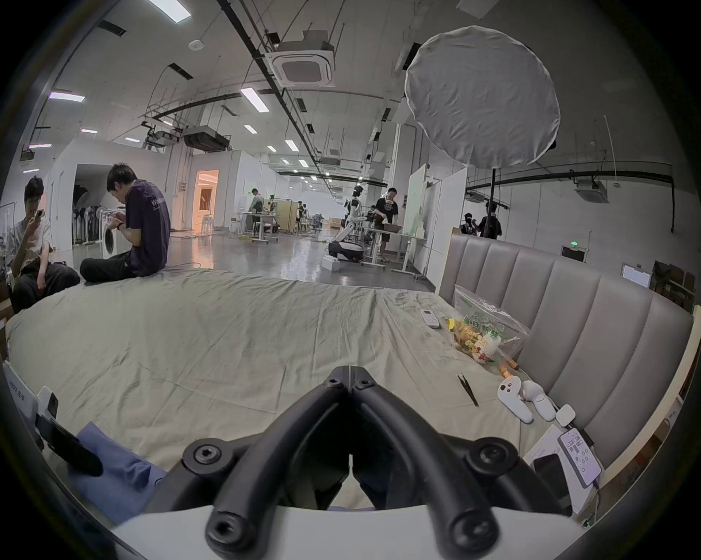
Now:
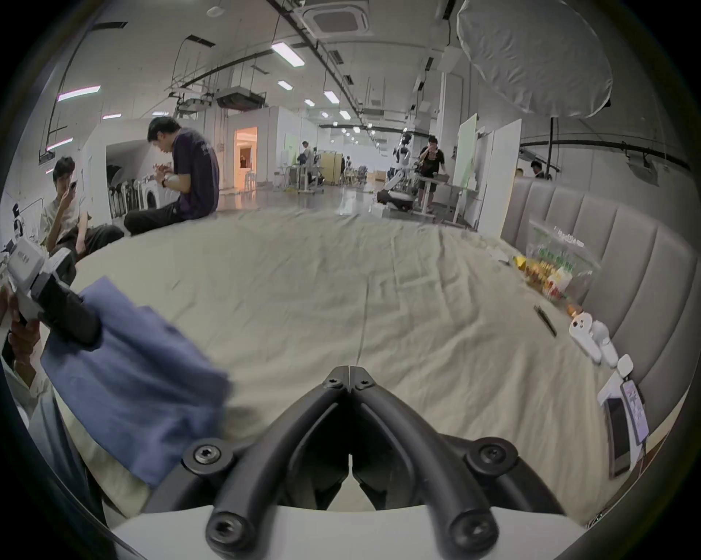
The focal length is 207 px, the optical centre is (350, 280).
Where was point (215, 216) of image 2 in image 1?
[162, 276]
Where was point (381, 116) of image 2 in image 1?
[338, 166]
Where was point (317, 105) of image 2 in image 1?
[278, 151]
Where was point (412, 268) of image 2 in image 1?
[332, 349]
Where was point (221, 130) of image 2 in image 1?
[185, 169]
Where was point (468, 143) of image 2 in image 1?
[418, 193]
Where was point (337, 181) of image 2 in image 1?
[292, 229]
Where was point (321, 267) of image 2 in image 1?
[246, 350]
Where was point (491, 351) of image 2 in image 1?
hidden
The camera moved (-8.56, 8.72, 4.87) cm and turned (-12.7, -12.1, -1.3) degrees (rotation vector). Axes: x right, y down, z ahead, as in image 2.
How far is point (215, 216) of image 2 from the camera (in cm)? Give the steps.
Same point in image 1: (162, 276)
Lens distortion: too large to triangulate
Depth ~ 83.7 cm
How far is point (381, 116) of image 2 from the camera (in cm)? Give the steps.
Same point in image 1: (338, 166)
Lens distortion: too large to triangulate
Depth ~ 549.1 cm
